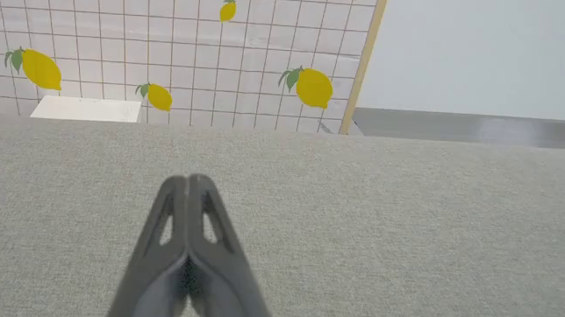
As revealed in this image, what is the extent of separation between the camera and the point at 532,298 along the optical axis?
0.319 m

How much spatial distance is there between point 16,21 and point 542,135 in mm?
1407

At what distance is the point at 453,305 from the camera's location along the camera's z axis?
0.979ft

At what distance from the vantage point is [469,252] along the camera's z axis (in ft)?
1.129

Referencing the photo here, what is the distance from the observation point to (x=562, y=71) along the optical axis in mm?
1287

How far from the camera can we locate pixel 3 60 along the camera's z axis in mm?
816

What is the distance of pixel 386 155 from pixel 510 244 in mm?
131

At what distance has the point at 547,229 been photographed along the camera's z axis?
38.7cm

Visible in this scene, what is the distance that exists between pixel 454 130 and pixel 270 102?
23.43 inches

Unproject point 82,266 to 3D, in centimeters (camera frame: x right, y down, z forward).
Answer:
(-12.5, 6.9, 25.4)

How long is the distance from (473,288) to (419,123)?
1037mm

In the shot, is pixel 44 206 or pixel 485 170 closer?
pixel 44 206

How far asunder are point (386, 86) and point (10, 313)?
112.1cm

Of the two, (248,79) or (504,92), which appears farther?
(504,92)

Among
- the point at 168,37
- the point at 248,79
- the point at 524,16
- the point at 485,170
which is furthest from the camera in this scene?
the point at 524,16

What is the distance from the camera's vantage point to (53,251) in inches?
10.15

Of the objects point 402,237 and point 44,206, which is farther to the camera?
point 402,237

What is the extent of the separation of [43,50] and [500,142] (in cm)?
124.6

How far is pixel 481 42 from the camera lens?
1.196m

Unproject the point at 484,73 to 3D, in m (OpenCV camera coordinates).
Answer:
(0.501, -0.217, 1.249)

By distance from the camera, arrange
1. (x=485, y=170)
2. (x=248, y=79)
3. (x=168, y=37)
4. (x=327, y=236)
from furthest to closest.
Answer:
(x=248, y=79) > (x=168, y=37) > (x=485, y=170) > (x=327, y=236)

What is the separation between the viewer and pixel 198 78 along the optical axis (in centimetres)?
92.4

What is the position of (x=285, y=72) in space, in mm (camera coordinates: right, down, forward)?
(4, -187, 956)
